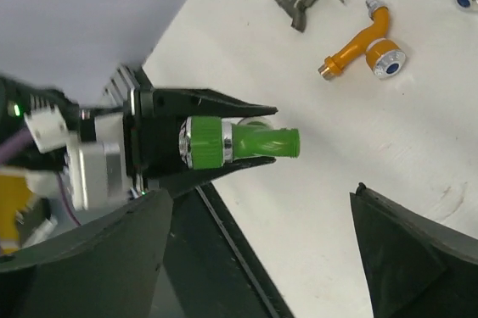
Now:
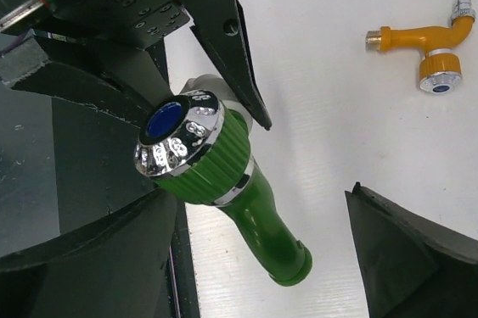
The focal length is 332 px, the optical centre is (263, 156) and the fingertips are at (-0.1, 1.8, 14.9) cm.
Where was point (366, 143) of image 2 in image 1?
[369, 144]
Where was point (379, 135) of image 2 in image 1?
[376, 131]
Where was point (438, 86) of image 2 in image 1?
[388, 68]
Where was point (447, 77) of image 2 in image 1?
[386, 58]
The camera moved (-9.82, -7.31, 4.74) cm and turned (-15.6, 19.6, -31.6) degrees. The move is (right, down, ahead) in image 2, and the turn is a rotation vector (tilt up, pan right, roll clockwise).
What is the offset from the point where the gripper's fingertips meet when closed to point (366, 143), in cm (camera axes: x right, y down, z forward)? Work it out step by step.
Same point in image 1: (369, 144)
Lens distortion: small
With the camera's turn undone = (369, 144) rotated by (15.6, -19.6, 31.6) degrees = (273, 84)
Shift in x = 273 - 366 = -93 px
Pixels from centre = 273 - 263 = 10 px
Depth = (focal length * move right - pixels from centre * move ahead) / shift = (332 * (-9.82) - 10 * 4.74) / (-93) = (-3260.24 - 47.4) / (-93) = -3307.64 / (-93) = 35.6 cm
Right of the camera = (x - centre x) * depth / focal length = (366 - 263) * 35.6 / 332 = 11.0 cm
Down from the camera = (y - centre y) * depth / focal length = (143 - 156) * 35.6 / 332 = -1.4 cm
Offset = (right, down, depth) - fingertips = (11.0, -1.4, 35.6) - (-0.1, 1.8, 14.9) = (11.1, -3.2, 20.7) cm
Would the fingertips close on that exact spot? no
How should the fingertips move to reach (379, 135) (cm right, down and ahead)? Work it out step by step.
Same point in image 1: (376, 131)
Lens distortion: small
With the camera's turn undone = (376, 131) rotated by (15.6, -19.6, 31.6) degrees = (286, 77)
Shift in x = 286 - 379 = -93 px
Pixels from centre = 286 - 263 = 23 px
Depth = (focal length * move right - pixels from centre * move ahead) / shift = (332 * (-9.82) - 23 * 4.74) / (-93) = (-3260.24 - 109.02) / (-93) = -3369.26 / (-93) = 36.2 cm
Right of the camera ≈ 12.8 cm
Down from the camera ≈ -2.4 cm
Offset = (right, down, depth) - fingertips = (12.8, -2.4, 36.2) - (-0.1, 1.8, 14.9) = (12.9, -4.2, 21.3) cm
Would the fingertips close on that exact spot? no
